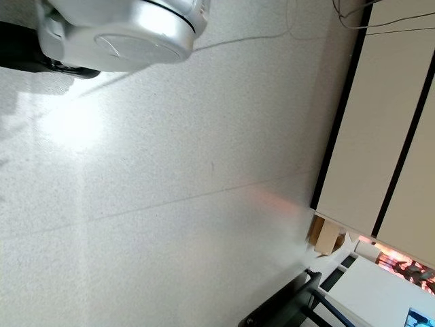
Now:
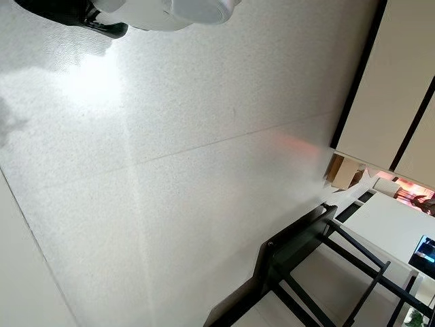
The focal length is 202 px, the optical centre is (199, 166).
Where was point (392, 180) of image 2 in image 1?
[371, 243]
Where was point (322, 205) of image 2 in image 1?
[306, 271]
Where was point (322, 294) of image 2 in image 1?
out of view
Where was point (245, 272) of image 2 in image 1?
out of view
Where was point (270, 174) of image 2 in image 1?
[250, 236]
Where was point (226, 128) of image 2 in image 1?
[203, 183]
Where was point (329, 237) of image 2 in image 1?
[314, 310]
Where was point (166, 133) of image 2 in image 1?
[131, 185]
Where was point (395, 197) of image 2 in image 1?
[376, 262]
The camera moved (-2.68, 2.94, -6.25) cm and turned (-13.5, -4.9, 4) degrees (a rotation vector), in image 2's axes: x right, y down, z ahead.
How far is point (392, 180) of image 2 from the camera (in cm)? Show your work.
Same point in image 1: (371, 243)
Lens distortion: small
Corrected for the turn = (371, 243) rotated by (13.5, 4.9, -4) degrees = (396, 183)
Shift in x = 396 - 392 = 4 px, too small to triangulate
Estimated depth: about 188.9 cm
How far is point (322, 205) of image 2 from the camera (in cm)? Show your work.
Same point in image 1: (306, 271)
Lens distortion: small
Corrected for the turn = (306, 271) rotated by (13.5, 4.9, -4) degrees = (324, 212)
Shift in y = 212 - 205 = 7 px, too small to triangulate
Estimated depth: about 136.0 cm
